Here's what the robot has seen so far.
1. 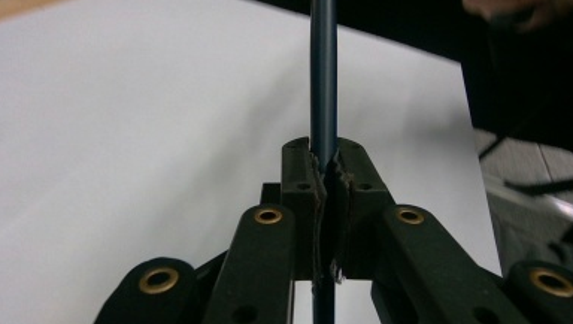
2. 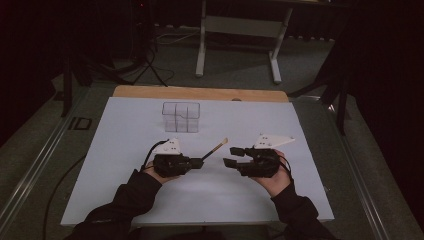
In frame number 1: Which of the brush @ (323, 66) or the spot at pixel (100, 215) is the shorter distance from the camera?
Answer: the brush @ (323, 66)
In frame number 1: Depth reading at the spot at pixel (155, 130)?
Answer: 10.1 in
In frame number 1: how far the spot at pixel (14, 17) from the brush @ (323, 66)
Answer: 18.6 in
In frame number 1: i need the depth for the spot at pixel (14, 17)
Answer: 15.1 in
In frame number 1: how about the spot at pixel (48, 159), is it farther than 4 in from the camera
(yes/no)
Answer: yes
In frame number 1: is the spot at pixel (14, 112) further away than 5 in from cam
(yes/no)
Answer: yes
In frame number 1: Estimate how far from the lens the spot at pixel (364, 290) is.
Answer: 7.6 in
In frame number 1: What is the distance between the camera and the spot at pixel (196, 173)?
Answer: 9.1 in
